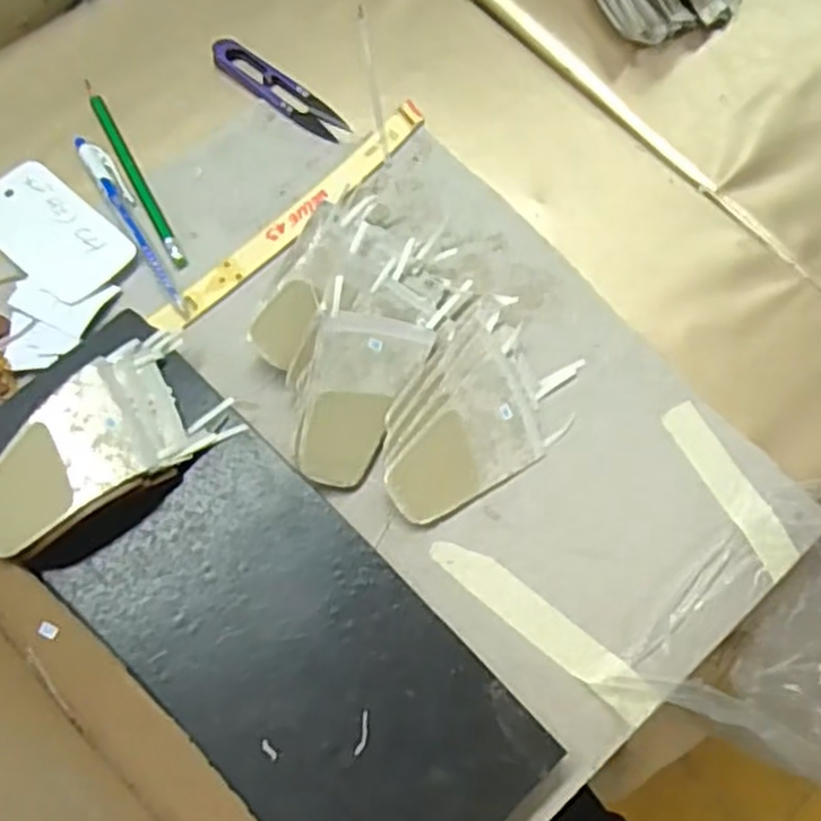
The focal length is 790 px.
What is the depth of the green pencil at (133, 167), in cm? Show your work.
Opposite edges: (85, 81), (183, 268)
Real size across the line of sight ≈ 12.5 cm
Size in pixels = √((183 - 85)² + (268 - 81)²) = 211 px
Distance = focal length × real size / size in pixels = 790 × 12.5 / 211 = 46.8 cm
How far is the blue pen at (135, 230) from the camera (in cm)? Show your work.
Opposite edges: (81, 136), (189, 313)
Real size across the line of sight ≈ 11.8 cm
Size in pixels = √((189 - 81)² + (313 - 136)²) = 207 px
Distance = focal length × real size / size in pixels = 790 × 11.8 / 207 = 45.0 cm
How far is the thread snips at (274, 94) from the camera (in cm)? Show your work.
Opposite edges: (216, 40), (351, 133)
Real size across the line of sight ≈ 10.1 cm
Size in pixels = √((351 - 216)² + (133 - 40)²) = 164 px
Distance = focal length × real size / size in pixels = 790 × 10.1 / 164 = 48.7 cm
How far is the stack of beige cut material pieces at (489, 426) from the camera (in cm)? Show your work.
Opposite edges: (404, 517), (572, 415)
Real size across the line of sight ≈ 10.2 cm
Size in pixels = √((572 - 404)² + (517 - 415)²) = 197 px
Distance = focal length × real size / size in pixels = 790 × 10.2 / 197 = 40.9 cm
